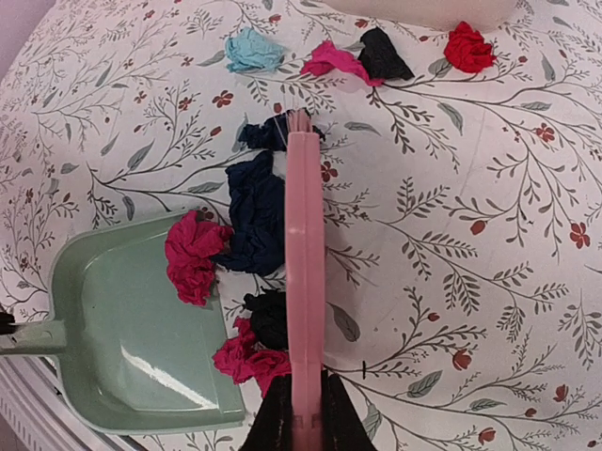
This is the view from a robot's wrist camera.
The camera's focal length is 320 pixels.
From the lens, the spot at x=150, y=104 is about 25.0 centimetres away.
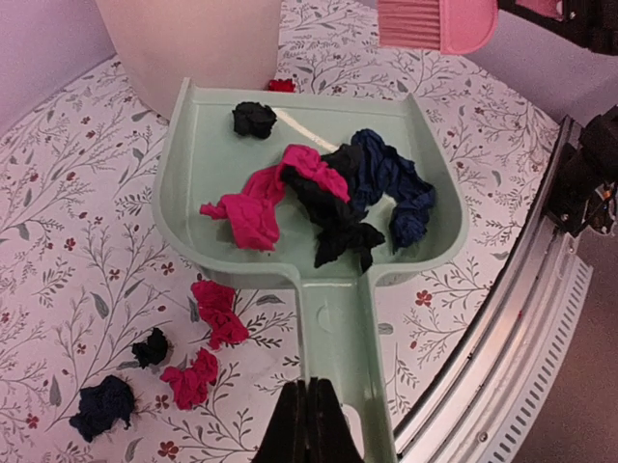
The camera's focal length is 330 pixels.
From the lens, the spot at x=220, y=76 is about 34.0 centimetres away.
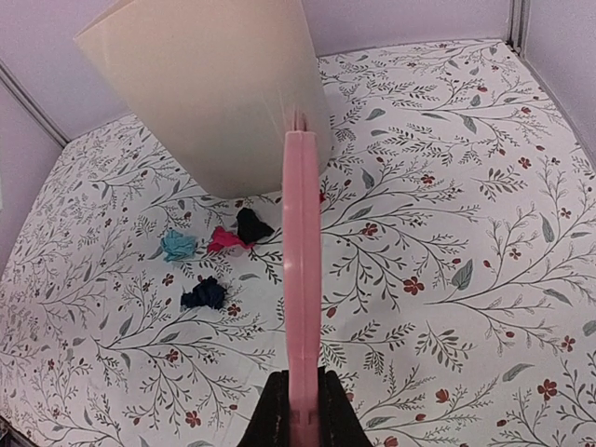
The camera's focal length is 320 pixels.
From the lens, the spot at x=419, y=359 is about 23.9 centimetres away.
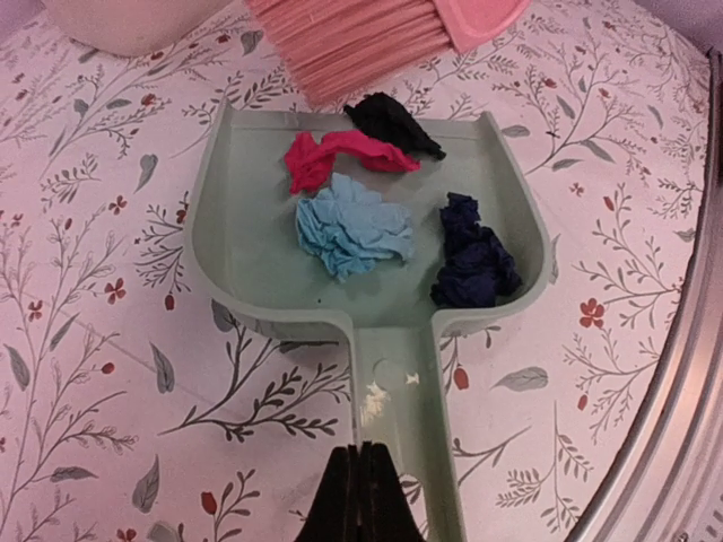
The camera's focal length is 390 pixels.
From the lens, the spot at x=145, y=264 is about 18.6 centimetres away.
